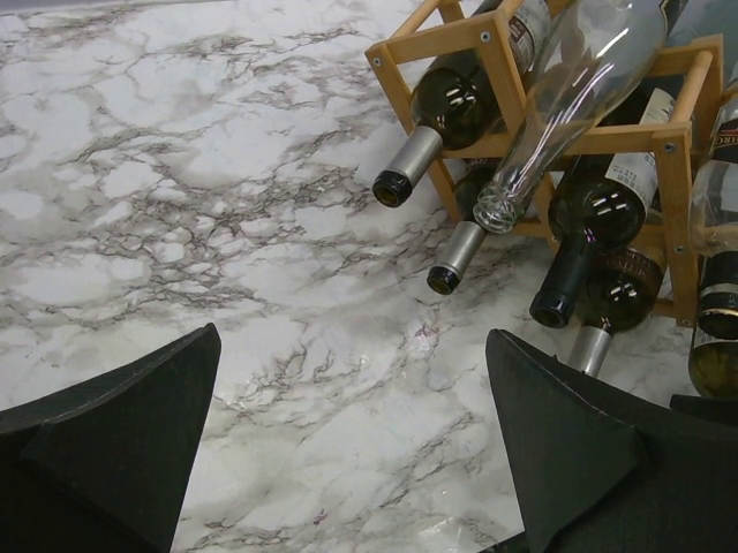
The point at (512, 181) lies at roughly 0.31 m from the camera.
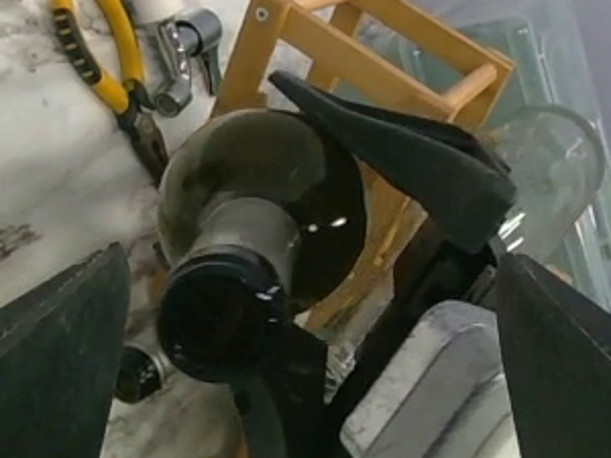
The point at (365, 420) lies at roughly 0.18 m from the camera.
